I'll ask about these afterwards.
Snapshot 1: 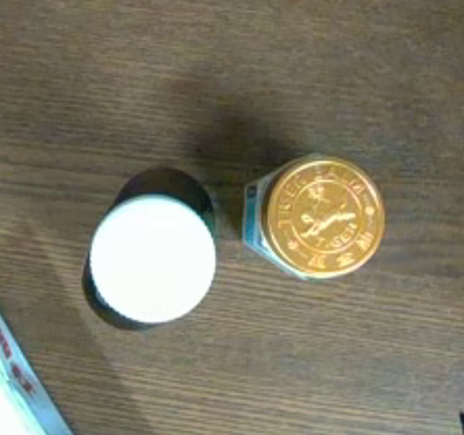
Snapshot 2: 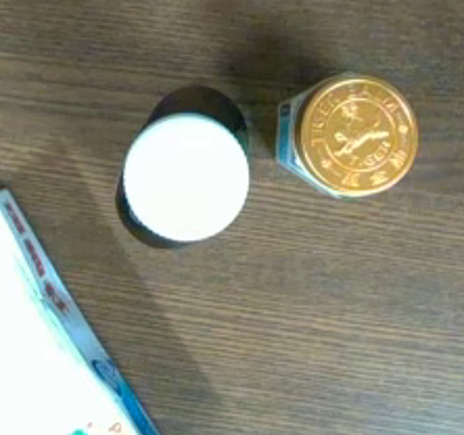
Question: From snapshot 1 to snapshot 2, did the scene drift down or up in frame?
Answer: Up.

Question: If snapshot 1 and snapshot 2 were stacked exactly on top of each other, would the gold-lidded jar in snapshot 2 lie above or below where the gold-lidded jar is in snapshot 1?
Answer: Above.

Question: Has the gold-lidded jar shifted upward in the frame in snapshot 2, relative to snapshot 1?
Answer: Yes.

